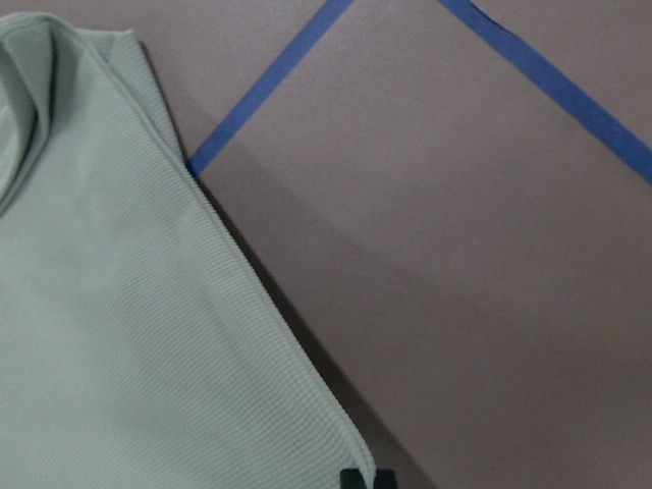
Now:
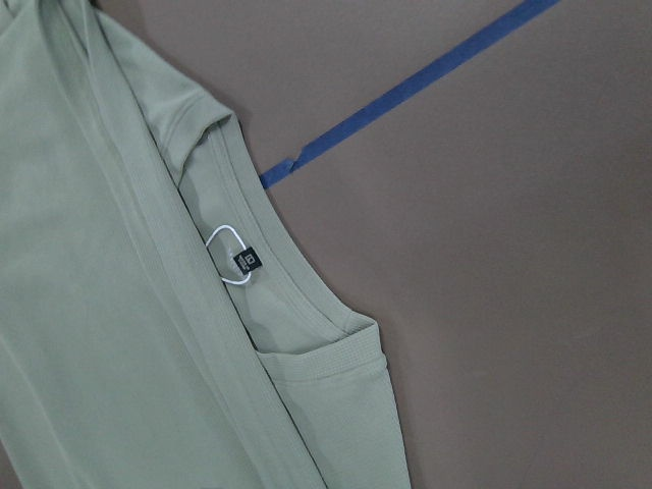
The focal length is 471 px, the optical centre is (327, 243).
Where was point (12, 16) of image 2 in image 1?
out of view
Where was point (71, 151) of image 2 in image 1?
out of view
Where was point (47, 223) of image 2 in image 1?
out of view
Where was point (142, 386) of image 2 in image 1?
out of view
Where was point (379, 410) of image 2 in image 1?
out of view
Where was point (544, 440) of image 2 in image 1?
out of view
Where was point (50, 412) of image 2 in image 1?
out of view
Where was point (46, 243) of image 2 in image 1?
out of view
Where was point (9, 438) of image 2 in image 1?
out of view
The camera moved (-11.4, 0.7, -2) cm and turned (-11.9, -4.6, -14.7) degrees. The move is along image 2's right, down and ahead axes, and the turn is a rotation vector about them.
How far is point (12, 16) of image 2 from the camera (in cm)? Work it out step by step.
Same point in image 1: out of view, so can't triangulate
Estimated depth ≈ 37.4 cm
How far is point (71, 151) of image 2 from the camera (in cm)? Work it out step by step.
Same point in image 1: out of view, so can't triangulate
Estimated depth ≈ 36.2 cm
